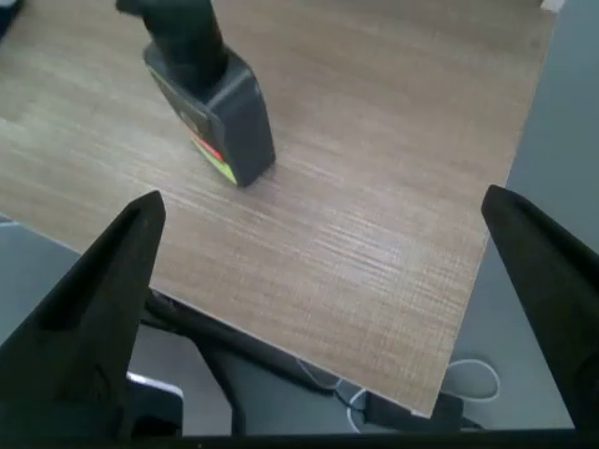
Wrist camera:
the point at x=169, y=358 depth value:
73.0 cm
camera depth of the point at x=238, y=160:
25.3 cm
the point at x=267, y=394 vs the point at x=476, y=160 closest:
the point at x=476, y=160
